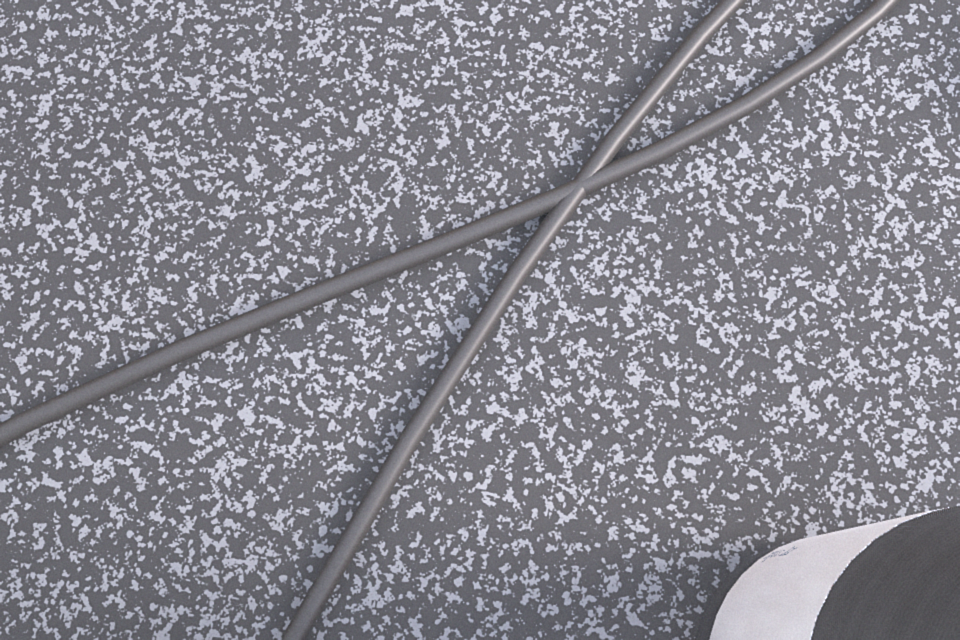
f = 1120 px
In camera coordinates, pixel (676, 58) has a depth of twenty-five centimetres.
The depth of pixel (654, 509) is twenty-three centimetres.
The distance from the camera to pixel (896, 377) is twenty-four centimetres.
